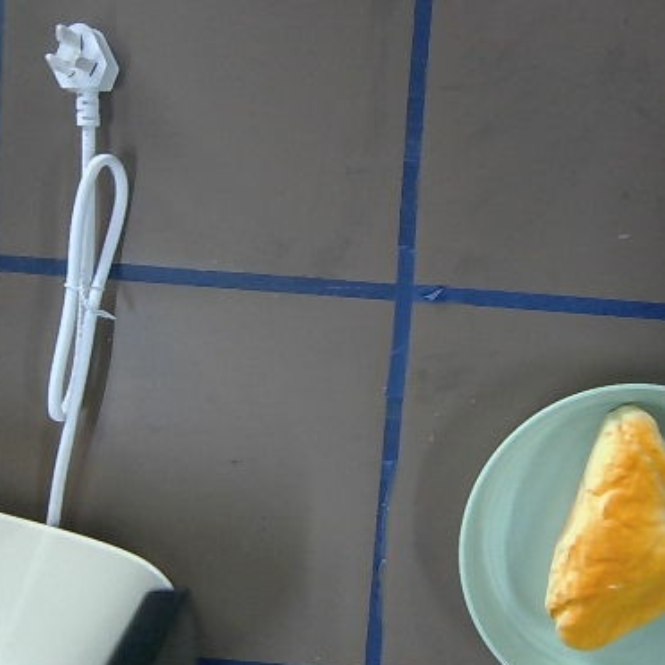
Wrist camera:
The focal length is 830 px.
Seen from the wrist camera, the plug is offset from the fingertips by 7.0 in to the left.
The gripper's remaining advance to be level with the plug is 12.4 in.
